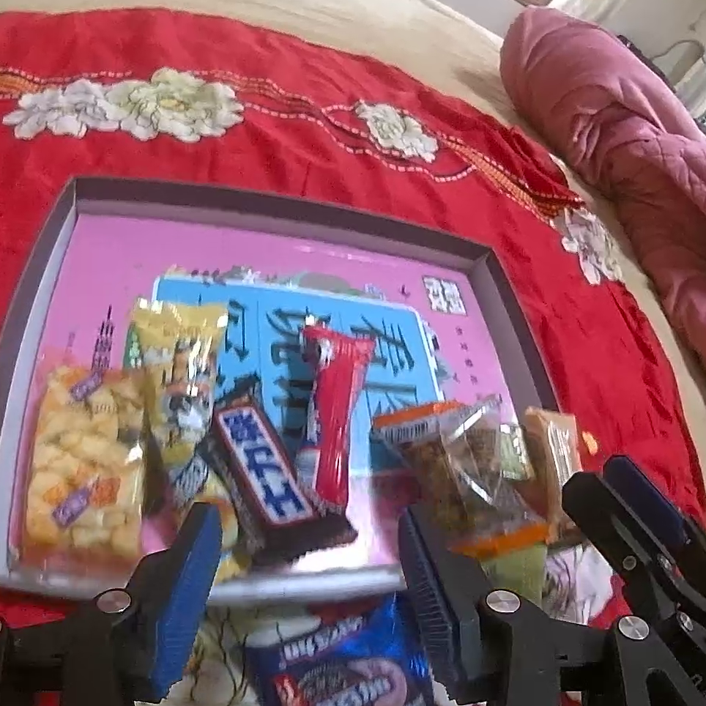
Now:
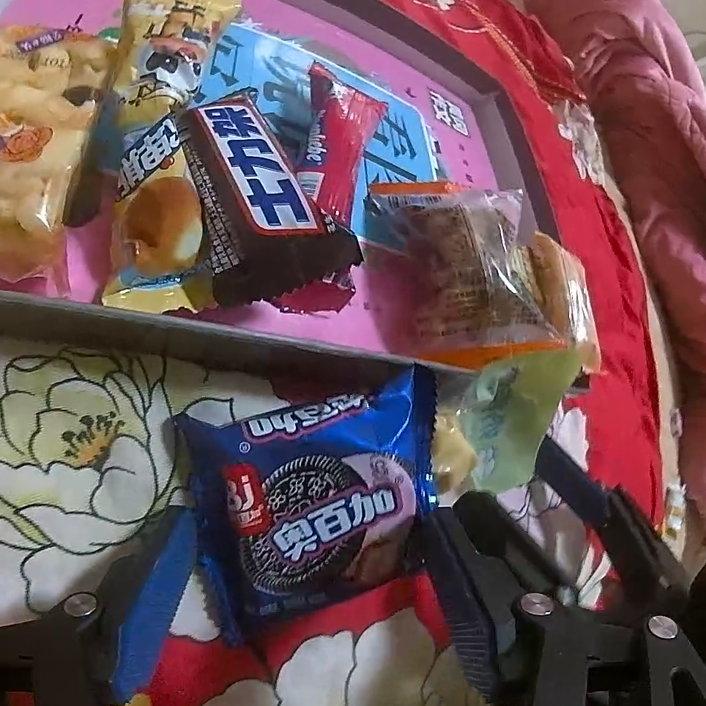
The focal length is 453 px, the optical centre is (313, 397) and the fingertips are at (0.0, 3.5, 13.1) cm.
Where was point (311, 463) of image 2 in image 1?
[327, 668]
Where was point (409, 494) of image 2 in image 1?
[400, 679]
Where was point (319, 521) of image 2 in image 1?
[340, 701]
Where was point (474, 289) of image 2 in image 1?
[454, 509]
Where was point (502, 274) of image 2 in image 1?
[478, 487]
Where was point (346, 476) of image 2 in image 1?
[353, 673]
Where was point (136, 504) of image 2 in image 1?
[222, 695]
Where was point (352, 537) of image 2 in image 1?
out of view
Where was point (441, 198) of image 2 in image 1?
[428, 424]
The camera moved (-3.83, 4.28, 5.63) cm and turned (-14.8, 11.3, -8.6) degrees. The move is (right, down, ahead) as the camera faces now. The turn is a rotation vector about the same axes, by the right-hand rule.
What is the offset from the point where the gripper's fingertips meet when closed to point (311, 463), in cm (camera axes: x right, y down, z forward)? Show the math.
Same point in image 1: (327, 668)
Lens distortion: noticeable, but triangulation still works here
Without the rotation = (327, 668) rotated by (14.8, -11.3, 8.6) degrees = (211, 524)
Parallax in x = 211 − 311 = -100 px
Pixels from centre = 211 − 313 = -102 px
Depth = (focal length × move right − pixels from centre × move ahead) / parallax = (453 × (-3.83) − (-102) × 5.63) / (-100) = (-1734.99 − (-574.26)) / (-100) = -1160.73 / (-100) = 11.6 cm
Right of the camera = (x − centre x) × depth / focal length = (311 − 313) × 11.6 / 453 = -0.1 cm
Down from the camera = (y − centre y) × depth / focal length = (463 − 397) × 11.6 / 453 = 1.7 cm
Offset = (right, down, depth) − fingertips = (-0.1, 1.7, 11.6) − (0.0, 3.5, 13.1) = (-0.1, -1.8, -1.5) cm
Is that point where the fingertips would close? no
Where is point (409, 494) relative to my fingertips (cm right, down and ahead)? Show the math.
Same point in image 1: (400, 679)
Lens distortion: noticeable, but triangulation still works here
Without the rotation = (400, 679) rotated by (14.8, -11.3, 8.6) degrees = (275, 537)
Parallax in x = 275 − 409 = -134 px
Pixels from centre = 275 − 313 = -38 px
Depth = (focal length × move right − pixels from centre × move ahead) / parallax = (453 × (-3.83) − (-38) × 5.63) / (-134) = (-1734.99 − (-213.94)) / (-134) = -1521.05 / (-134) = 11.4 cm
Right of the camera = (x − centre x) × depth / focal length = (409 − 313) × 11.4 / 453 = 2.4 cm
Down from the camera = (y − centre y) × depth / focal length = (494 − 397) × 11.4 / 453 = 2.4 cm
Offset = (right, down, depth) − fingertips = (2.4, 2.4, 11.4) − (0.0, 3.5, 13.1) = (2.4, -1.1, -1.7) cm
Is that point where the fingertips would close? maybe
